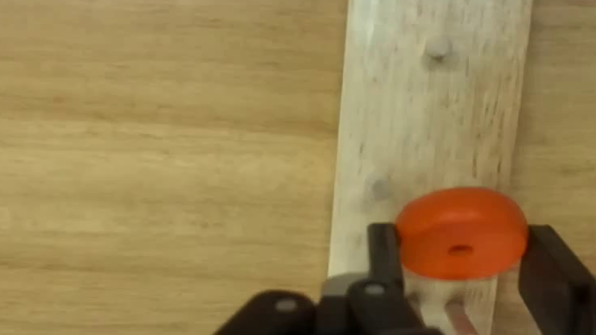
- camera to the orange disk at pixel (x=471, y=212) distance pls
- 14.8 centimeters
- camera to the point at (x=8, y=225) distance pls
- 19.8 centimeters
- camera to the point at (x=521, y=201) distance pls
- 18.8 centimeters
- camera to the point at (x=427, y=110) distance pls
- 17.6 centimeters
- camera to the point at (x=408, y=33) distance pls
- 17.3 centimeters
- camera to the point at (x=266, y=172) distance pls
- 19.1 centimeters
